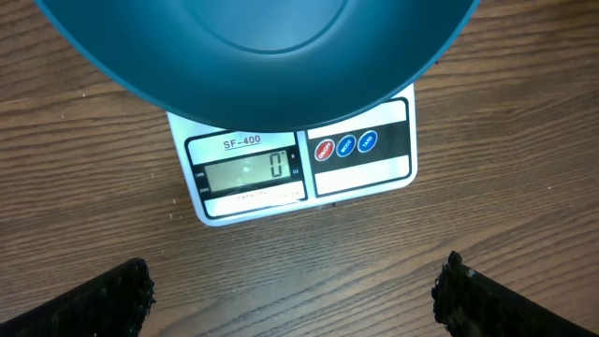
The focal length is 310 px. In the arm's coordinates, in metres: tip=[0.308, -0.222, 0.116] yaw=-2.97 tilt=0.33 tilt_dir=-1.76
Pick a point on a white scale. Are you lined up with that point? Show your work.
White scale: at (258, 174)
Going straight down, the gripper lands at: (279, 195)
Error right in the image ≈ -0.014 m
Error up in the image ≈ 0.015 m
Image right, in the arm's axes = (cos(yaw), sin(yaw)) = (cos(-2.97), sin(-2.97)) = (-0.985, -0.171)
Image up, in the arm's axes = (-sin(yaw), cos(yaw)) = (0.171, -0.985)
Move = error right × image right + error up × image up = -0.014 × (-0.985, -0.171) + 0.015 × (0.171, -0.985) = (0.016, -0.012) m
Goal = tip + move = (0.308, -0.222) + (0.016, -0.012) = (0.324, -0.234) m
Length of the move = √(0.016² + (-0.012)²) = 0.02000 m
Lined up (within 0.02 m)? 0.02000 ≥ 0.02, so no
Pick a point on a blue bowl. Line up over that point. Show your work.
Blue bowl: at (265, 65)
Going straight down, the gripper lands at: (279, 195)
Error right in the image ≈ -0.010 m
Error up in the image ≈ 0.080 m
Image right, in the arm's axes = (cos(yaw), sin(yaw)) = (cos(-2.97), sin(-2.97)) = (-0.985, -0.171)
Image up, in the arm's axes = (-sin(yaw), cos(yaw)) = (0.171, -0.985)
Move = error right × image right + error up × image up = -0.010 × (-0.985, -0.171) + 0.080 × (0.171, -0.985) = (0.024, -0.077) m
Goal = tip + move = (0.308, -0.222) + (0.024, -0.077) = (0.332, -0.299) m
Length of the move = √(0.024² + (-0.077)²) = 0.081 m
Lined up to begin with (within 0.02 m)? 0.081 ≥ 0.02, so no
